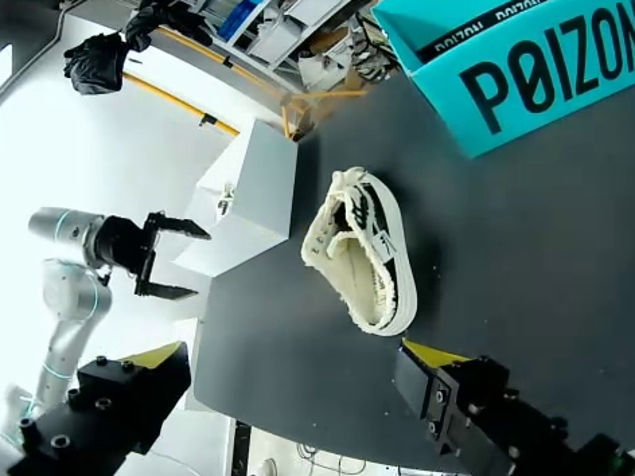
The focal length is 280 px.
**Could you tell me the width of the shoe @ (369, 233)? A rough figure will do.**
125 millimetres.

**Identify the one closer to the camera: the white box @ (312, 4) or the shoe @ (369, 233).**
The shoe.

